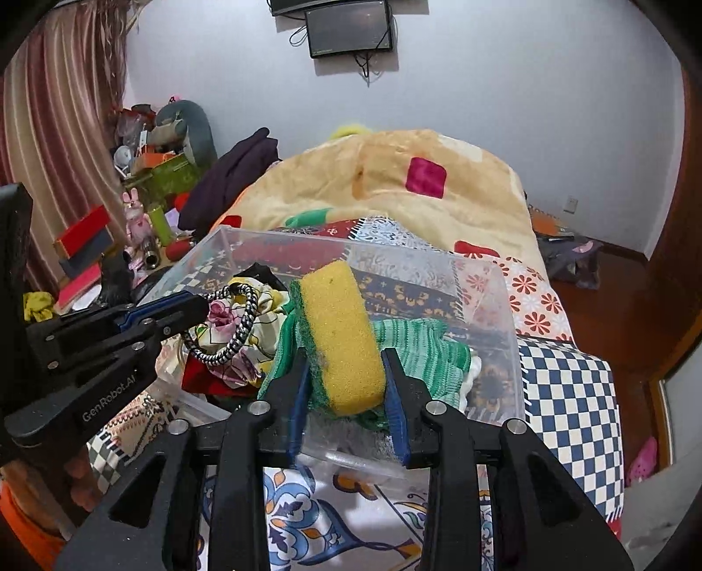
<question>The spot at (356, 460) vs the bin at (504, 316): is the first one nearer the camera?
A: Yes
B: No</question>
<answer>A</answer>
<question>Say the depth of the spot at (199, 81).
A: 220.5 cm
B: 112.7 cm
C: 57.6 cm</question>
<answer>B</answer>
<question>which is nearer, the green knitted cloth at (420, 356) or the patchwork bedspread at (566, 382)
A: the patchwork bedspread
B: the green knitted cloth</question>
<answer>B</answer>
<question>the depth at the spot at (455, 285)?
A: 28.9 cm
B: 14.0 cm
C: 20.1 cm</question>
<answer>C</answer>
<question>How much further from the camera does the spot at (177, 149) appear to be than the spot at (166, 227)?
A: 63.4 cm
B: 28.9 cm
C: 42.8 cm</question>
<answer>C</answer>
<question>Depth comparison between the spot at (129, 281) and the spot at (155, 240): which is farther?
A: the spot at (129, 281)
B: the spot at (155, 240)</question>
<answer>B</answer>
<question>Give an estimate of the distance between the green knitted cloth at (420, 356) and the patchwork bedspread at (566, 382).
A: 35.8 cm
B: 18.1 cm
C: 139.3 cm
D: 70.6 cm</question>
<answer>B</answer>
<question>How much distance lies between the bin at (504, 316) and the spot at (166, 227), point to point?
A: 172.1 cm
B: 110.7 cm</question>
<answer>B</answer>
